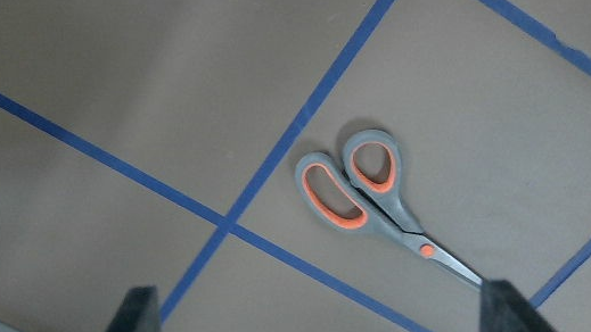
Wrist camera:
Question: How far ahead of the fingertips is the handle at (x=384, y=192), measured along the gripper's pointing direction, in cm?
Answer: 21.5

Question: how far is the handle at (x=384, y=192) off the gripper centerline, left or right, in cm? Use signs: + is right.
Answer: 6.3

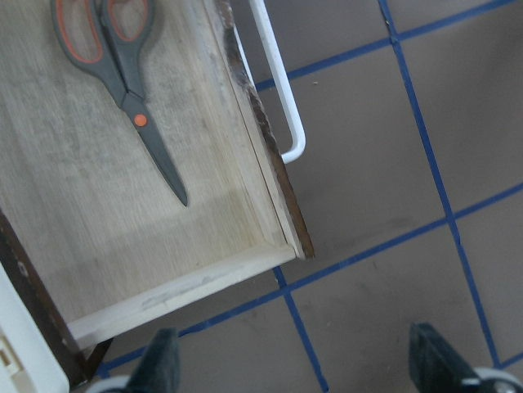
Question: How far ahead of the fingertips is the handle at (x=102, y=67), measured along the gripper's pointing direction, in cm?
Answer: 15.1

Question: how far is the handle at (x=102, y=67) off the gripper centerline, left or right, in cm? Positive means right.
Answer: -13.9

